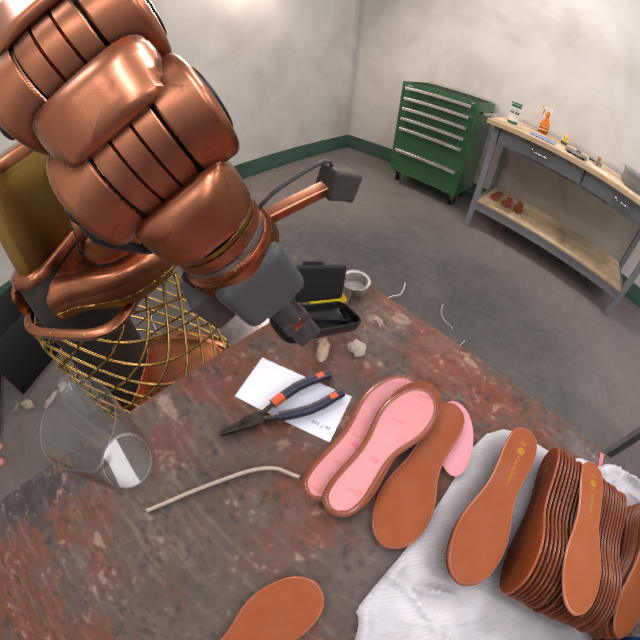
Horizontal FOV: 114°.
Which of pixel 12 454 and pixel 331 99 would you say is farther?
pixel 331 99

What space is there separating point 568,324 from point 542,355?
45.3 cm

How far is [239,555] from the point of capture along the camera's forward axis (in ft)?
1.080

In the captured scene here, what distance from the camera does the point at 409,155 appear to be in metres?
2.449

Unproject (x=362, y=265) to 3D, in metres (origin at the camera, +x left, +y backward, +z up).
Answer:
(-0.254, -1.897, 0.326)

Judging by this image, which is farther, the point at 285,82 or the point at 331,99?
the point at 331,99

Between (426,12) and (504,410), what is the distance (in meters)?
3.253

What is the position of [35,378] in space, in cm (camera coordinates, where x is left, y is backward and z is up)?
(150.1, -121.0, -30.9)

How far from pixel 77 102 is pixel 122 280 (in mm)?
598

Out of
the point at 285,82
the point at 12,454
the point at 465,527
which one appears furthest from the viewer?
the point at 285,82

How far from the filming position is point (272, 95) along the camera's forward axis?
230.3 cm

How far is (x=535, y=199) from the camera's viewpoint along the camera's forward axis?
2.254m

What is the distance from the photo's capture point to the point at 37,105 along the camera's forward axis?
7.8cm

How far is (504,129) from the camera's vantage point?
1.644 meters

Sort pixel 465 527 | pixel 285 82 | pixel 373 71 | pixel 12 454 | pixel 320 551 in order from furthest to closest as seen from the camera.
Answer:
1. pixel 373 71
2. pixel 285 82
3. pixel 12 454
4. pixel 320 551
5. pixel 465 527

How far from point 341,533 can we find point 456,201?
292.1 centimetres

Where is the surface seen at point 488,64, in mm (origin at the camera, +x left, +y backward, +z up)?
(-1406, -1822, 2132)

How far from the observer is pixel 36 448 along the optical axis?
986 mm

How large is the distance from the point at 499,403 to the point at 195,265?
53.5cm

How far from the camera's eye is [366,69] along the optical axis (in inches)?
102.71

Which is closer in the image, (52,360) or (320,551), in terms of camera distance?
(320,551)

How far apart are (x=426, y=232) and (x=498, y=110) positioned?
136.9 centimetres

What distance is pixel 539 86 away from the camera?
5.409 feet
